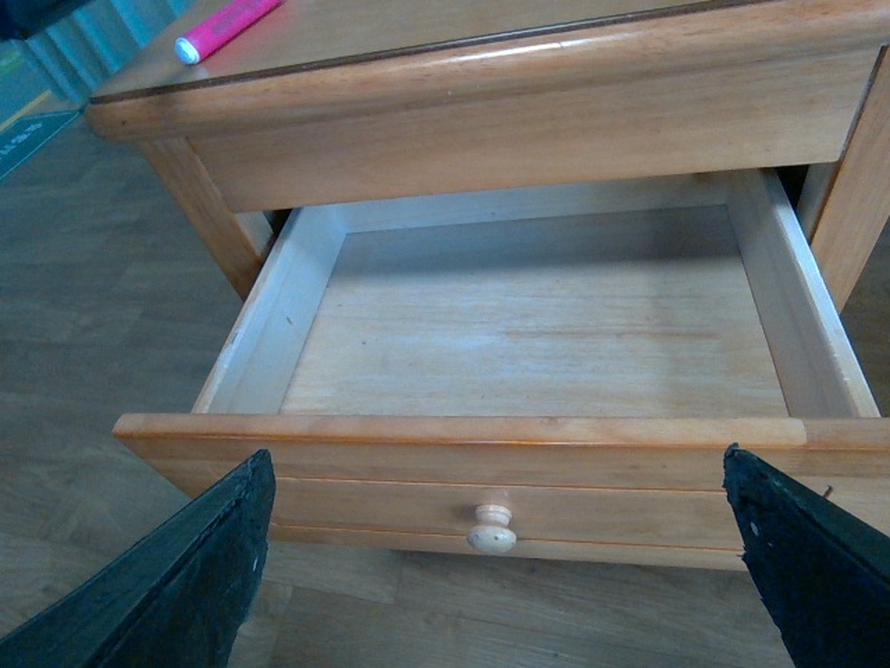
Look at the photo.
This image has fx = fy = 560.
Which way and how far, horizontally and vertically, to line the fingers up with the pink marker? Answer: Move 151 mm left and 57 mm up to align with the pink marker.
Tell me how the hand must move, in its own frame, to be at the round knob. Answer: Approximately 13 mm right, 143 mm down and 106 mm forward.
What's the approach distance from the fingertips to the drawer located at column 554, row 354? Answer: 253 mm or so.
For the drawer, what's the left/right correction for the gripper? Answer: 67 mm right or so.
How much more must the gripper move forward for its fingers to be level with the pink marker? Answer: It's 272 mm.
